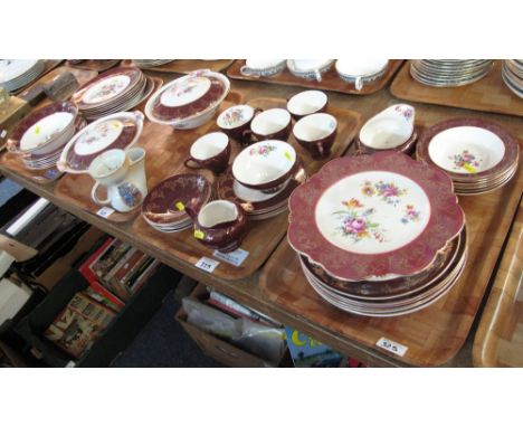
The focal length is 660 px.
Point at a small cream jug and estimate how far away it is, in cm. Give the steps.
Pixel: (120, 178)
Edge pixels: (119, 150), (122, 211)
Apparent size = sqrt((122 - 119)^2 + (211 - 150)^2) = 61 px
Real size ≈ 12.0 cm
Distance from the camera = focal length * real size / apparent size = 660 * 12.0 / 61 = 129.8 cm
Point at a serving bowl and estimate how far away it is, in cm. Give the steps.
Pixel: (188, 100)
Edge pixels: (148, 116), (229, 83)
Apparent size = sqrt((229 - 148)^2 + (116 - 83)^2) = 87 px
Real size ≈ 19.1 cm
Distance from the camera = focal length * real size / apparent size = 660 * 19.1 / 87 = 144.9 cm
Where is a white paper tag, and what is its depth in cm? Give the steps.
Pixel: (233, 256)
Edge pixels: (212, 254), (247, 256)
Apparent size = sqrt((247 - 212)^2 + (256 - 254)^2) = 35 px
Real size ≈ 6.1 cm
Distance from the camera = focal length * real size / apparent size = 660 * 6.1 / 35 = 115.0 cm
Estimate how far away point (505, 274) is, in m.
1.011
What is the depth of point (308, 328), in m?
1.051
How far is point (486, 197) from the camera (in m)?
1.109
